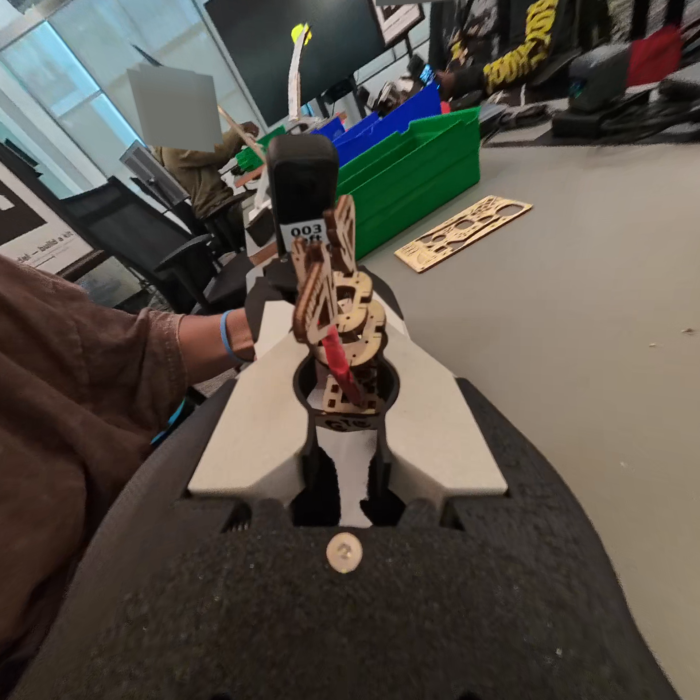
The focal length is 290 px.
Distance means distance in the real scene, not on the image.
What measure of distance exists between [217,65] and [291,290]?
5.502 m

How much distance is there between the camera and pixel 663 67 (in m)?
1.639

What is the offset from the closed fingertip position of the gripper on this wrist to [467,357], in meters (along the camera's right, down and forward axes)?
(0.107, 0.022, 0.115)

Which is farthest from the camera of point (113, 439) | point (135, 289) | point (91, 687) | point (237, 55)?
point (135, 289)

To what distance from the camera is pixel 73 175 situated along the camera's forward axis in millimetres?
3826

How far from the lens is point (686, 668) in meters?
0.116

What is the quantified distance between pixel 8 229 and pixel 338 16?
387.6 centimetres

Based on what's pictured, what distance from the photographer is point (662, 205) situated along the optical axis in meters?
0.286

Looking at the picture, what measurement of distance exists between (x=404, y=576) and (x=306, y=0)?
4.277 meters

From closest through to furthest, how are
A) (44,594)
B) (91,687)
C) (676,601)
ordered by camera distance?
(91,687) → (676,601) → (44,594)

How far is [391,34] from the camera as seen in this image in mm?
1470

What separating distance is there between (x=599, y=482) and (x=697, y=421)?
6.5 cm

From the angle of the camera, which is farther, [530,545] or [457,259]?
[457,259]

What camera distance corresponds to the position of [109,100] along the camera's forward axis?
12.376 ft

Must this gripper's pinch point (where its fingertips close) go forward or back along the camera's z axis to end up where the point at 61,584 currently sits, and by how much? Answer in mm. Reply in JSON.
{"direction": "forward", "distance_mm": 82}

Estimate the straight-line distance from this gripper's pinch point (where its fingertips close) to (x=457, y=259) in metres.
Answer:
0.285

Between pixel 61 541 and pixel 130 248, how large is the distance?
1234mm

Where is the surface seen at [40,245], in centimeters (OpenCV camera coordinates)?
(-53.5, -18.0, 50.7)

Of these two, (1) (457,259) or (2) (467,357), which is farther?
(1) (457,259)

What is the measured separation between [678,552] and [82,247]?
2.756 ft

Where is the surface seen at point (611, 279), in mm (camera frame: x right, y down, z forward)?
(227, -61, 255)

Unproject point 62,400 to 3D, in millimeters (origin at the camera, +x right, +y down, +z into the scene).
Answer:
(-258, 45, 264)

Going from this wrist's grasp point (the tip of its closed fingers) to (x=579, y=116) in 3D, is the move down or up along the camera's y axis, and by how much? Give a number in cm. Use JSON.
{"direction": "up", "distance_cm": 33.6}

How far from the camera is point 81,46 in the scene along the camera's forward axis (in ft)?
11.421

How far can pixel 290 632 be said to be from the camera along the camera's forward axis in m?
0.041

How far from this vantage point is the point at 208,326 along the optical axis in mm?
379

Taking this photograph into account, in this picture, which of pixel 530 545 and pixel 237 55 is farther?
pixel 237 55
